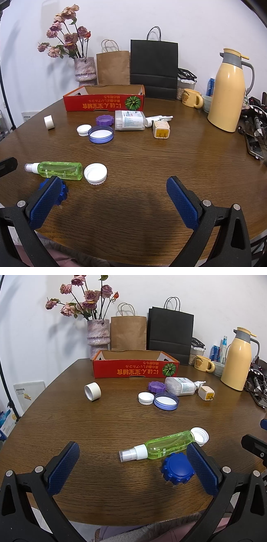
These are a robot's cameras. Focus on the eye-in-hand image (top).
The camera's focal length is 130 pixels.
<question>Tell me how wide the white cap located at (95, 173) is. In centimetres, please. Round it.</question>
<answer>around 4 centimetres</answer>
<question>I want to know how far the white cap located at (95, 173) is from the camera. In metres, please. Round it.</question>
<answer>around 0.21 metres</answer>
